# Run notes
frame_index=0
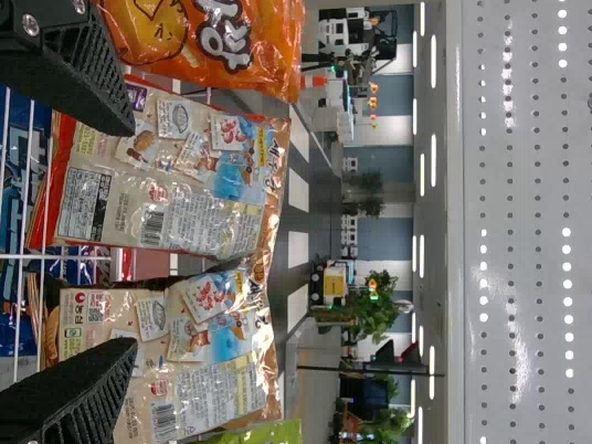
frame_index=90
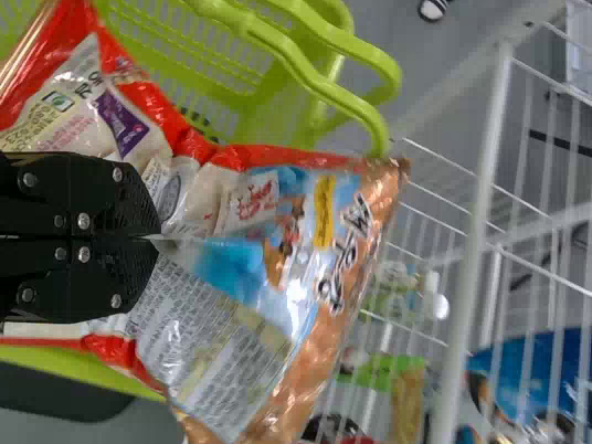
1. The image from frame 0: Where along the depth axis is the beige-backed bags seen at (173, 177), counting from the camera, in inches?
16 in
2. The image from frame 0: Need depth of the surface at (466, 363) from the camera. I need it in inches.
16 in
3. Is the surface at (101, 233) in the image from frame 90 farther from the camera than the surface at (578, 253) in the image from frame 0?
No
